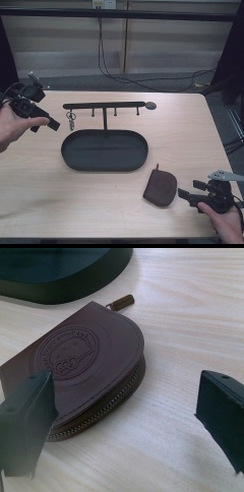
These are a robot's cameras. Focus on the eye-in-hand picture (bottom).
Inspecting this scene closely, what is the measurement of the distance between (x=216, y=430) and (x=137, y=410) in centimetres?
7.1

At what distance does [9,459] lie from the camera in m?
0.066

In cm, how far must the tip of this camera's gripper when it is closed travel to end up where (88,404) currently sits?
3.3

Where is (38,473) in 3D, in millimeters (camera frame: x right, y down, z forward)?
(-57, 70, 145)

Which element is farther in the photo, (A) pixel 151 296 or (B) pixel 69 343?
(A) pixel 151 296

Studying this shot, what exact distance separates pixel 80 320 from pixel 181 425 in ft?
0.358

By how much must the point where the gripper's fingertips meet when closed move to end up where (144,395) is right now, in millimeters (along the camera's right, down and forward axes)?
(15, 11, 48)

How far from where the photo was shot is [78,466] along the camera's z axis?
14.3cm

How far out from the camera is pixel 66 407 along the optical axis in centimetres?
13.5

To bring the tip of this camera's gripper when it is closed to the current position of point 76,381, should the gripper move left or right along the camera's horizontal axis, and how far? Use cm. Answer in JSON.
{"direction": "left", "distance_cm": 3.1}

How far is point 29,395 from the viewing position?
73 mm

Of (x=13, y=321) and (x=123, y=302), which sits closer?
(x=123, y=302)

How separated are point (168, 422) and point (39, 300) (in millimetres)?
193

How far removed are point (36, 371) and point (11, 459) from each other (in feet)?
0.321

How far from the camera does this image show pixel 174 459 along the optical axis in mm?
134

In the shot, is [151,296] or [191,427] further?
[151,296]

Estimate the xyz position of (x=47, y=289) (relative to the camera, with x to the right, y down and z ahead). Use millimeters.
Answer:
(-77, -84, 223)

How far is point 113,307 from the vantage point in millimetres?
203

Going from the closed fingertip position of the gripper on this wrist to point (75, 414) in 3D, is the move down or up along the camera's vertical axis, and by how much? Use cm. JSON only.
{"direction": "down", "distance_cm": 2.0}

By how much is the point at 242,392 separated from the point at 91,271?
190 millimetres

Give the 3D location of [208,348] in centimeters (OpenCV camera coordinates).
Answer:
(6.4, -1.6, 17.0)

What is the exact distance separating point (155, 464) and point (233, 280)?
169mm

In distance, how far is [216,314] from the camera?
184mm

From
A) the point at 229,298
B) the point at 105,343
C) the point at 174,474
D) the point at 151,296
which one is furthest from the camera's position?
the point at 151,296

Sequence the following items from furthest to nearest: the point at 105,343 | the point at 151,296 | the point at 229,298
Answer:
the point at 151,296 → the point at 229,298 → the point at 105,343

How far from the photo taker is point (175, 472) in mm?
130

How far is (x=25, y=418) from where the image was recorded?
6.6 cm
